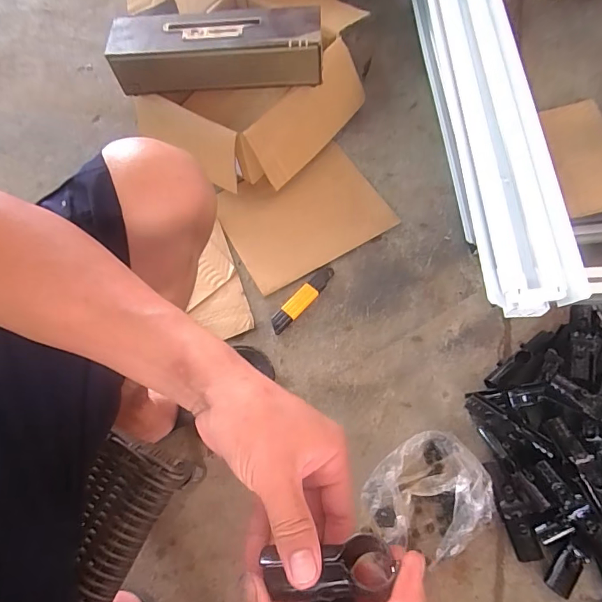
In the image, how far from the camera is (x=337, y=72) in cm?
83.0

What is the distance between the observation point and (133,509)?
474 mm

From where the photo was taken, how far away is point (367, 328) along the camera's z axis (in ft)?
2.48

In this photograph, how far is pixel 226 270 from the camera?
81.0 cm

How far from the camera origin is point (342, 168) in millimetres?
897

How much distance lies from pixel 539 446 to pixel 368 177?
57.4cm

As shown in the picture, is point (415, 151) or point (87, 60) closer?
point (415, 151)

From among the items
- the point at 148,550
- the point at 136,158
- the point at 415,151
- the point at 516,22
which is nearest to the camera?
the point at 136,158

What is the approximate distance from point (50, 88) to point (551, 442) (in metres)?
1.33

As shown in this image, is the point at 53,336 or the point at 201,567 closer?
the point at 53,336

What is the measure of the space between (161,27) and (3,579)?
0.85 meters

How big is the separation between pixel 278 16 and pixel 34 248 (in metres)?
0.68

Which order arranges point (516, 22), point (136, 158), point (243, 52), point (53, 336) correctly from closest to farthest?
point (53, 336) < point (136, 158) < point (243, 52) < point (516, 22)

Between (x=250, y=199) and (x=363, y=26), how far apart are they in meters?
0.61

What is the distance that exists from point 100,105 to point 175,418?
796 millimetres

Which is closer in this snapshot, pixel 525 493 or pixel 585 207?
pixel 525 493

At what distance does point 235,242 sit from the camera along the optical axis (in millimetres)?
838

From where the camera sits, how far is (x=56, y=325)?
0.31m

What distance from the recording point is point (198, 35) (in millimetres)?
777

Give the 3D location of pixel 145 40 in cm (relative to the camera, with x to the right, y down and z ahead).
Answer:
(-28.5, -47.5, 78.7)

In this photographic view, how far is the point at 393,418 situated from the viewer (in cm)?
69.1

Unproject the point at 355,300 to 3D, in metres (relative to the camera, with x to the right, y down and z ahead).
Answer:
(0.098, -0.002, 0.779)

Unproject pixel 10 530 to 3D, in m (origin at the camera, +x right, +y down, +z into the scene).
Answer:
(-0.235, 0.186, 0.349)
